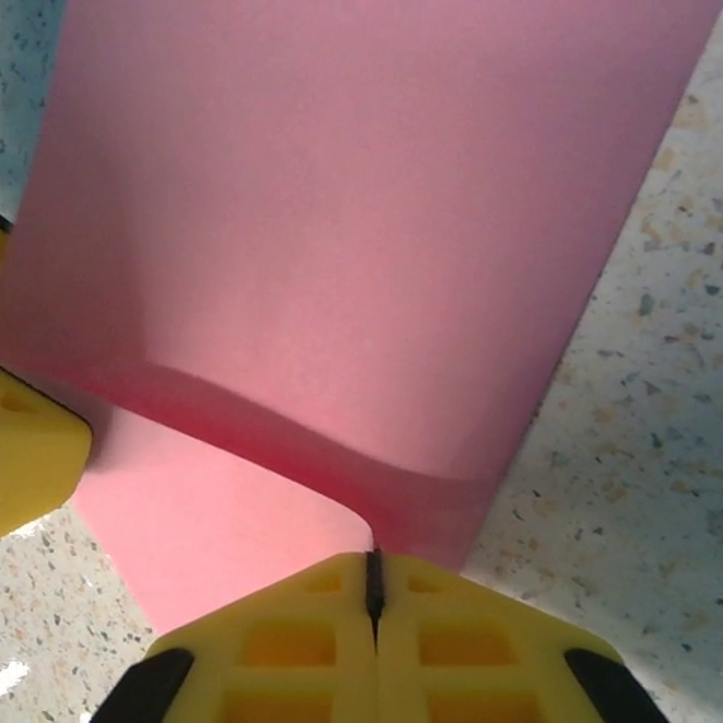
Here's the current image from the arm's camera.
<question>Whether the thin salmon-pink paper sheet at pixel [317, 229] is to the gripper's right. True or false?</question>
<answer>false</answer>
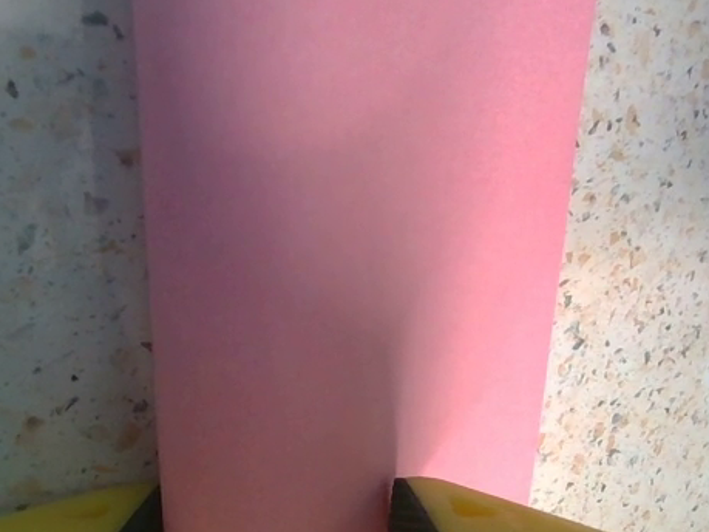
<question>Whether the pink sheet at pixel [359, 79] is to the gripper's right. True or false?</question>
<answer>true</answer>
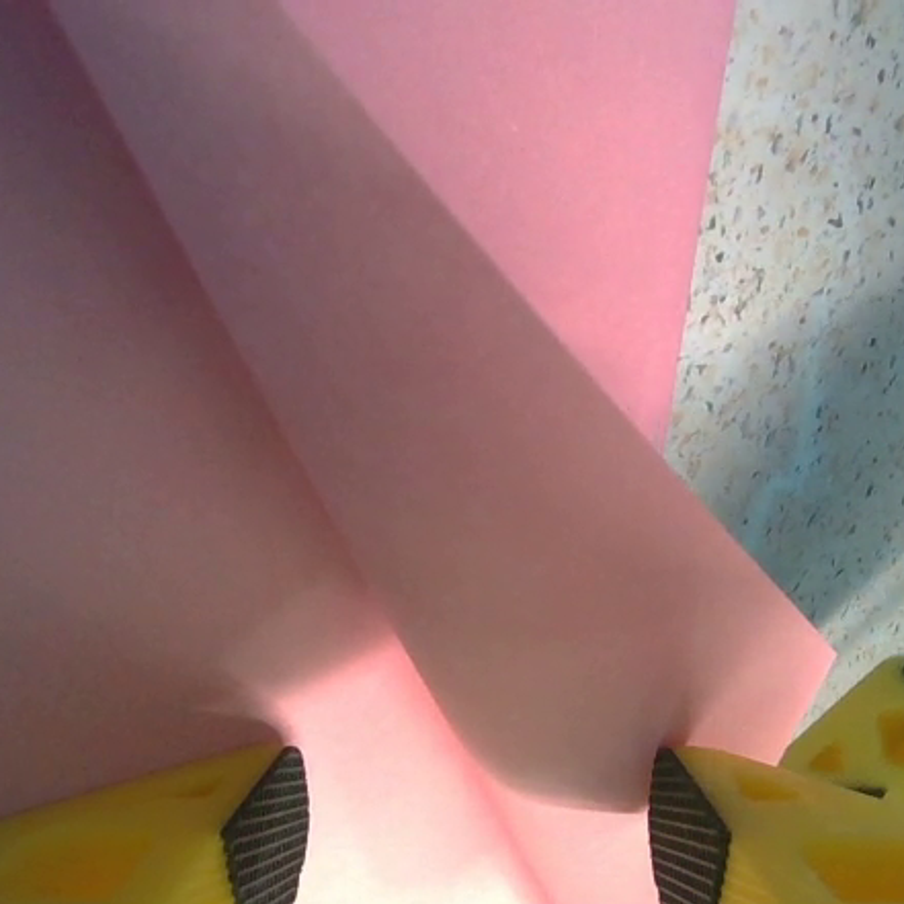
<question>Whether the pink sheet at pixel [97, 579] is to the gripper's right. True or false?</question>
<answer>false</answer>
